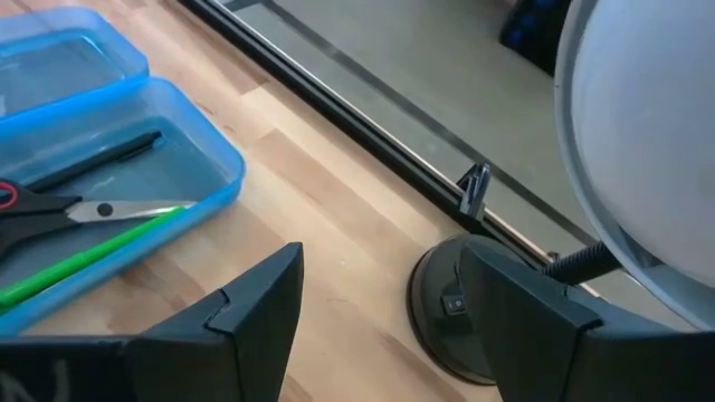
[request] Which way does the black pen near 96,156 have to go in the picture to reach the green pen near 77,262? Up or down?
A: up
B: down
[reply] B
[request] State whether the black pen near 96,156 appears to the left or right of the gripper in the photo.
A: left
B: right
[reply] A
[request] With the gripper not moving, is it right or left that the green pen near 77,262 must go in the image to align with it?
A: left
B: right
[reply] B
